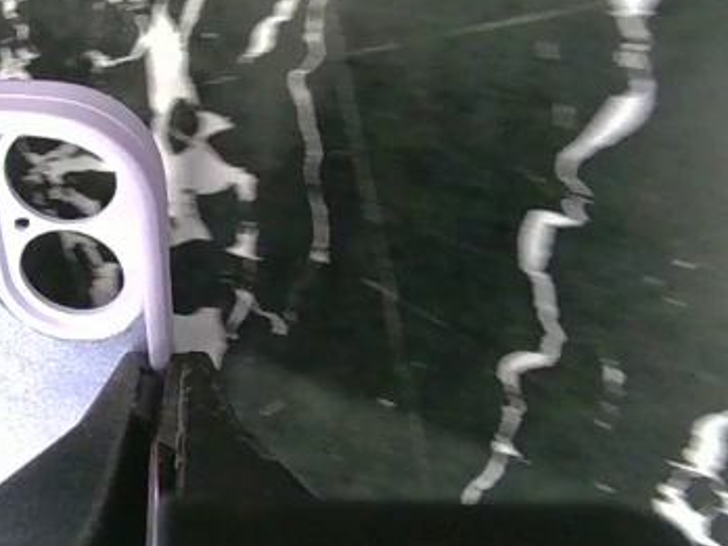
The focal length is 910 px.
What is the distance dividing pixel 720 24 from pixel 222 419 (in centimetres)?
7.8

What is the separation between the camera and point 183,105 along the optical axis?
144mm

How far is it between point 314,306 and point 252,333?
0.014 metres

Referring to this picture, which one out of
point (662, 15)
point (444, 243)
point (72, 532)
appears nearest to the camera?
point (72, 532)

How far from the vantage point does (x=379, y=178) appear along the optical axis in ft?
0.462

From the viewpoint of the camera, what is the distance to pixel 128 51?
142 millimetres

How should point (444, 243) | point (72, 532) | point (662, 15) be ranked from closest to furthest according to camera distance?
1. point (72, 532)
2. point (662, 15)
3. point (444, 243)

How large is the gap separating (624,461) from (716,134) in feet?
0.178

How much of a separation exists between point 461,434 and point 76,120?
82 mm

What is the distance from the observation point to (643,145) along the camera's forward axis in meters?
0.129

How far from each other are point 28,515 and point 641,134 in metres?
0.093

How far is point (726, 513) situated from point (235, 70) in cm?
10.2

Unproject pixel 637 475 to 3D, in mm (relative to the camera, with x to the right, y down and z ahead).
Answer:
(42, 32, 152)

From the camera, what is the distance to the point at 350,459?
167mm

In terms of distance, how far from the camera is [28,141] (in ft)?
0.450

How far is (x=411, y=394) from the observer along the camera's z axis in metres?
0.157

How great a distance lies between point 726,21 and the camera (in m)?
0.120

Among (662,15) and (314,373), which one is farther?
(314,373)

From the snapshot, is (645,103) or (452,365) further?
(452,365)

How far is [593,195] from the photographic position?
13.4 centimetres

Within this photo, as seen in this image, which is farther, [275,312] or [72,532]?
[275,312]

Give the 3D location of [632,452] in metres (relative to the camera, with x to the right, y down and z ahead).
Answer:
(0.041, 0.028, 0.150)

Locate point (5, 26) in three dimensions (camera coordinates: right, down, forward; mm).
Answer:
(-61, -42, 146)
